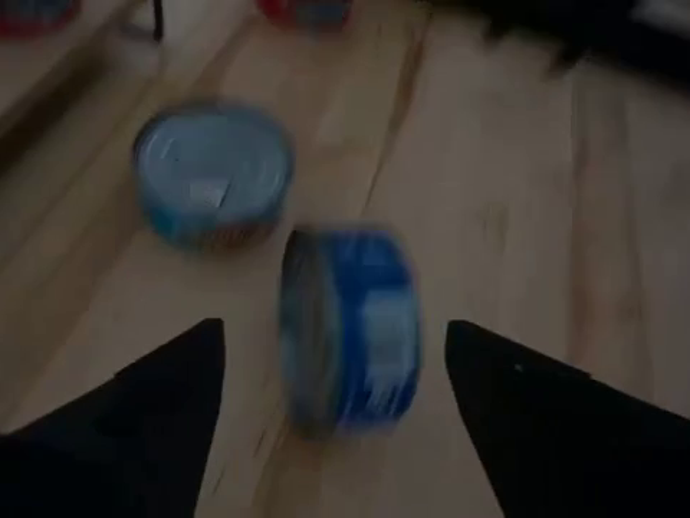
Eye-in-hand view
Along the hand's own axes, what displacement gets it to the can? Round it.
right 1 cm, down 2 cm and forward 4 cm
